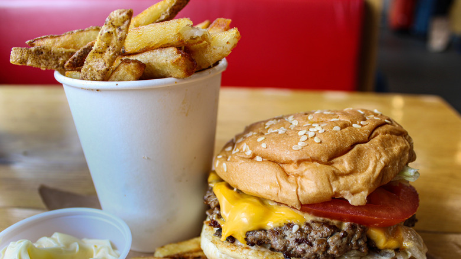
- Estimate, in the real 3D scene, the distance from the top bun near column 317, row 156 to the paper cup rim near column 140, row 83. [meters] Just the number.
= 0.099
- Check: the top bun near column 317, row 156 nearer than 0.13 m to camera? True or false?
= False.
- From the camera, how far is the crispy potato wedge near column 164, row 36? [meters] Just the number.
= 0.277
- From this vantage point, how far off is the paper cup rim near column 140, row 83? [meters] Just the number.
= 0.281
